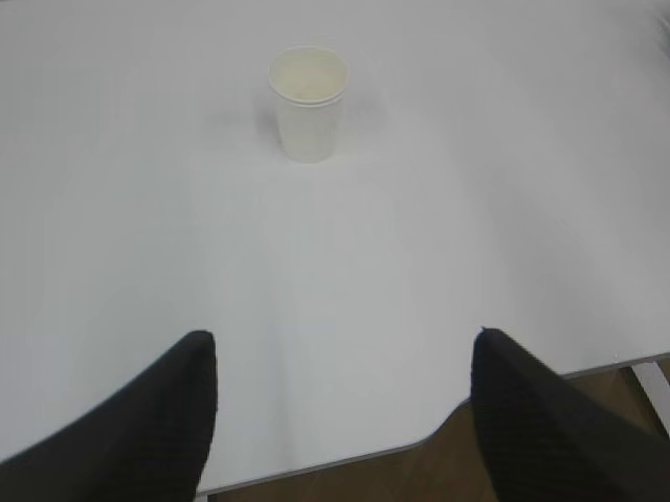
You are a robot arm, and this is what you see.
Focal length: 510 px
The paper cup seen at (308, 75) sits 48.2 cm from the camera.
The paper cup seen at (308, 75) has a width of 5.7 cm.
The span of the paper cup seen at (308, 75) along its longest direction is 10.4 cm.
